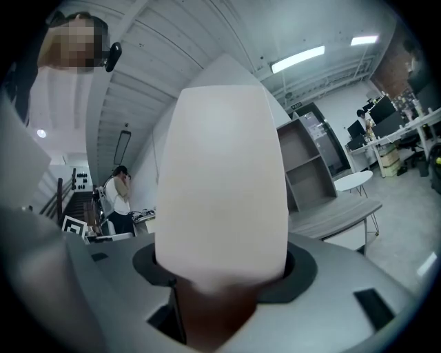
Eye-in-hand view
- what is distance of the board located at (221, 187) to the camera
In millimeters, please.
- About 62 millimeters
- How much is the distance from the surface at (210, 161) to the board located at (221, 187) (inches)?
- About 0.7 inches
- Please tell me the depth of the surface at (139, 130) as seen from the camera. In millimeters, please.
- About 1792 millimeters
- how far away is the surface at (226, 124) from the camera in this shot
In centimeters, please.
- About 7.3 centimeters
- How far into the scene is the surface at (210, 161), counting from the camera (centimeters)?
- About 6.6 centimeters
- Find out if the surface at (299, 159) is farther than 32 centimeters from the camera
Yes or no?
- Yes
